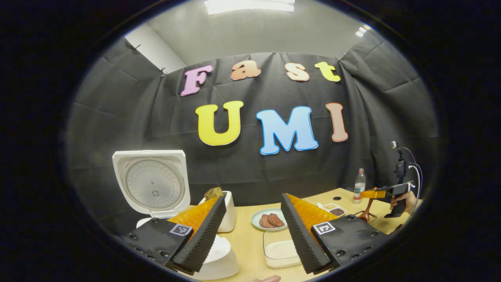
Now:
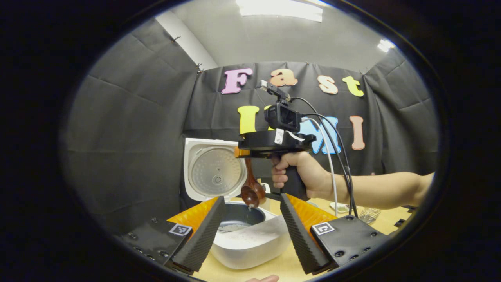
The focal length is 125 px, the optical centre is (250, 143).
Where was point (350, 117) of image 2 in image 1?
[327, 105]
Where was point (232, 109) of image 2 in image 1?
[191, 110]
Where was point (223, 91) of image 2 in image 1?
[182, 93]
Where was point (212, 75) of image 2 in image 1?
[174, 77]
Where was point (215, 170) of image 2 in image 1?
[150, 184]
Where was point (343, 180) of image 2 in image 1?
moved
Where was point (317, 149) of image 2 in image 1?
[289, 144]
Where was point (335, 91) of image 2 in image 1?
[306, 77]
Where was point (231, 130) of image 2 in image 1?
[190, 134]
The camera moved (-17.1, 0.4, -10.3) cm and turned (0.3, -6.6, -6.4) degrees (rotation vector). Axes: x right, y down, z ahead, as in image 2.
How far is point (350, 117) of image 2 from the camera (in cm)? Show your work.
In image 1: (327, 105)
Lens distortion: too large to triangulate
Estimated depth ≈ 77.0 cm
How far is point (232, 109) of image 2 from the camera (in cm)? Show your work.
In image 1: (191, 110)
Lens distortion: too large to triangulate
Estimated depth ≈ 99.5 cm
